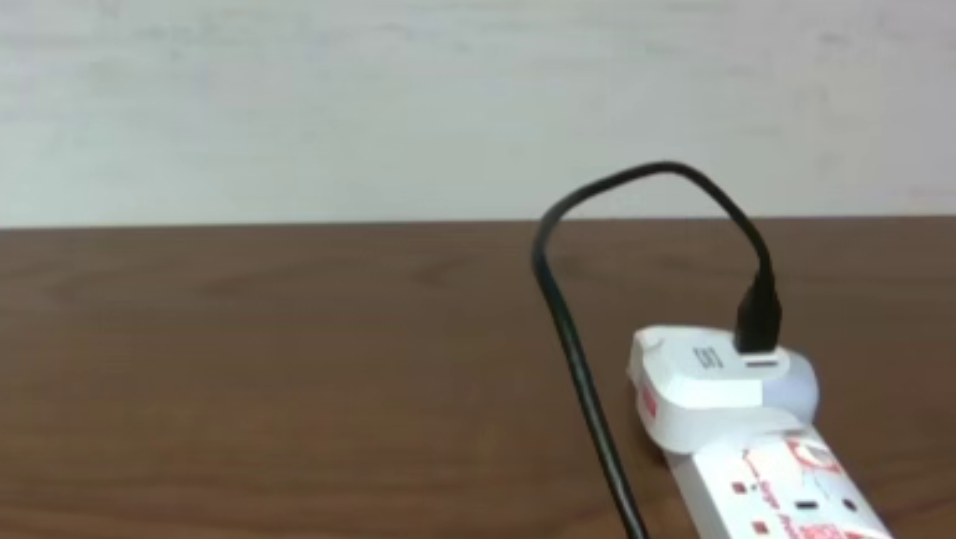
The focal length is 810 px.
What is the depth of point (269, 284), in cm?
53.6
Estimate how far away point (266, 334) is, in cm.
48.1
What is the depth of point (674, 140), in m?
0.579
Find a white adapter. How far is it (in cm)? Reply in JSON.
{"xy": [780, 510], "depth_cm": 30.5}
